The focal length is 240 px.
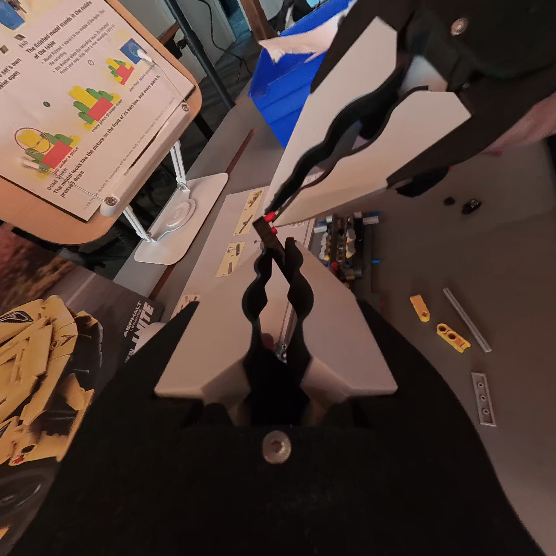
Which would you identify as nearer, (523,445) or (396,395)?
(396,395)

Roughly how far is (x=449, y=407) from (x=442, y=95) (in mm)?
124

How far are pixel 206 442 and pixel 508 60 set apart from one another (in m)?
0.166

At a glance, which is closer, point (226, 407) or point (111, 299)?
point (226, 407)

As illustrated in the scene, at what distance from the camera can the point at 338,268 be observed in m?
0.226

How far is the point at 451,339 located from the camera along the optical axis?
0.607 ft

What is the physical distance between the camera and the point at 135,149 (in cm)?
34.3

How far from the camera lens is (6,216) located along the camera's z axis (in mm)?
272

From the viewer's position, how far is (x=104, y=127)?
32.7cm

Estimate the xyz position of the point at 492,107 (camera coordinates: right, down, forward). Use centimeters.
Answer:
(9.0, -7.1, 10.0)

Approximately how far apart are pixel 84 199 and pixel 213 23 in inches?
232.13

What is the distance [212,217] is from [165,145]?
12.9 centimetres

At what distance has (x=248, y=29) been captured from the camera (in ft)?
14.492

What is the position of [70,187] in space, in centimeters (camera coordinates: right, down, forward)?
(-25.6, -11.1, 30.2)

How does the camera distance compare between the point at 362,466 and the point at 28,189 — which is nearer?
the point at 362,466

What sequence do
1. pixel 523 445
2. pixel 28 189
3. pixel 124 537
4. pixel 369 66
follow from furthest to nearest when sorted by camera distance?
pixel 28 189 > pixel 523 445 > pixel 369 66 > pixel 124 537

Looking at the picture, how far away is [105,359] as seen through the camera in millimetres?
296

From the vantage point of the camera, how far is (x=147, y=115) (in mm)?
356

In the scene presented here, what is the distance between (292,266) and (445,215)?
0.668ft

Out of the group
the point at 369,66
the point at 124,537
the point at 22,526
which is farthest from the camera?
the point at 22,526

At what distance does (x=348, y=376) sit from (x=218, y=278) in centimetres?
29.7

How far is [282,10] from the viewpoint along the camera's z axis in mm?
574

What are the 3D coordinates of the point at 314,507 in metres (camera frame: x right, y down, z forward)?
(0.006, 0.040, 0.042)
